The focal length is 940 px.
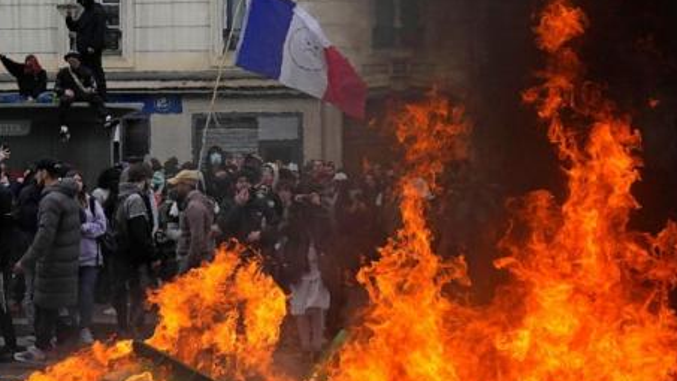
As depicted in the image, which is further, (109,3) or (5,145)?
(109,3)

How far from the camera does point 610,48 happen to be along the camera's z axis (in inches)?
157

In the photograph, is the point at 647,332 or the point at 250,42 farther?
the point at 250,42

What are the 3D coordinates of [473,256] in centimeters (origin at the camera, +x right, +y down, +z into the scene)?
(60, 29, 413)

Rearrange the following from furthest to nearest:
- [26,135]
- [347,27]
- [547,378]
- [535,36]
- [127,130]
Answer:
[127,130], [26,135], [347,27], [535,36], [547,378]

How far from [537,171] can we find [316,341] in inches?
197

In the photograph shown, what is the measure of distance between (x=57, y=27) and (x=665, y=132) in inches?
816

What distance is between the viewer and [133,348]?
11.1ft

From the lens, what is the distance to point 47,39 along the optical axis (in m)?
22.8

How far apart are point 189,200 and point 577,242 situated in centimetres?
605

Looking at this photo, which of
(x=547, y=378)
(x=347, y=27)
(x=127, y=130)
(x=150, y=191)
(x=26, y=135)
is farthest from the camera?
(x=127, y=130)

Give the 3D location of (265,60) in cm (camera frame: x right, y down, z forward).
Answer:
(-78, -140, 1030)

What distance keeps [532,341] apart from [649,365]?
45cm

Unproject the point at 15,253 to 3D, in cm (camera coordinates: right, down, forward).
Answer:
(-332, 65, 997)

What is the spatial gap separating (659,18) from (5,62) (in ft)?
37.5

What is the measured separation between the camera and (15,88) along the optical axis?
22279mm

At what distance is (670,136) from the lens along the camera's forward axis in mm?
3971

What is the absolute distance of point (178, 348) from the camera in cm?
418

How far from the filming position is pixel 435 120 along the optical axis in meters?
4.68

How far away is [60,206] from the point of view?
27.6 ft

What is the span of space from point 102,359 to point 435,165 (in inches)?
79.0

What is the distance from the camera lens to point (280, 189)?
1012cm

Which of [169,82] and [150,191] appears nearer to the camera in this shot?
[150,191]
